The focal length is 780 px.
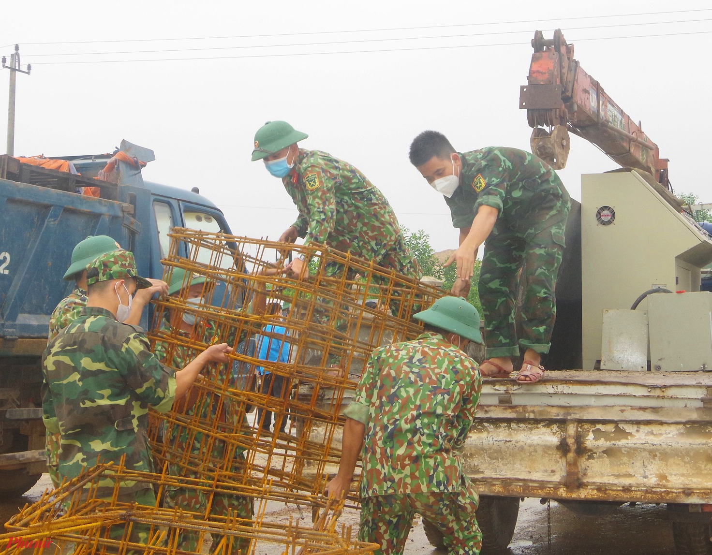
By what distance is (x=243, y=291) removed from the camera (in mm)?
3332

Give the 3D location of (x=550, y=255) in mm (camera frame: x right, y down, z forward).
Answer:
(1083, -120, 4344)

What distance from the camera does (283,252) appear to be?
312cm

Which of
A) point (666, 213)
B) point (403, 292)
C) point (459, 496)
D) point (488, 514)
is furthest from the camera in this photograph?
point (666, 213)

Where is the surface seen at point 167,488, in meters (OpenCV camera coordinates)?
(-0.83, 0.93, 3.44)

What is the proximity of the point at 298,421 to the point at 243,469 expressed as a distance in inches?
14.4

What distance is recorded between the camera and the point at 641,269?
18.2 ft

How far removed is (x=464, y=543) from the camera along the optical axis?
3.01 metres

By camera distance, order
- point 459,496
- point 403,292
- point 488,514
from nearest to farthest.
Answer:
point 459,496, point 403,292, point 488,514

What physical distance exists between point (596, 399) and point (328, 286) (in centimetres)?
140

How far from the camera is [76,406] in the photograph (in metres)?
2.72

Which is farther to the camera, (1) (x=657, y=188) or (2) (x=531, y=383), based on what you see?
(1) (x=657, y=188)

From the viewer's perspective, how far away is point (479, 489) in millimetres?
3486

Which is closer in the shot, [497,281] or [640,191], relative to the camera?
[497,281]

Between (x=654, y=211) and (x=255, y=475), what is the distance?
361 cm

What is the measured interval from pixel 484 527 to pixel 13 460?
3.11 m

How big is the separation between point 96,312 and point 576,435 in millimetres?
2066

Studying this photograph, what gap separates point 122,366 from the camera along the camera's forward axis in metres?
2.72

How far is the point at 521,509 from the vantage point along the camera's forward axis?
22.4ft

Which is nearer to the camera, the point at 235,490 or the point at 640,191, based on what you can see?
the point at 235,490

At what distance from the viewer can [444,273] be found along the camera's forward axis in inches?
920

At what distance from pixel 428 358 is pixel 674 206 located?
3.54 m

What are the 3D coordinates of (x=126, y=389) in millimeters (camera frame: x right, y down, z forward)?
(-824, 403, 2797)
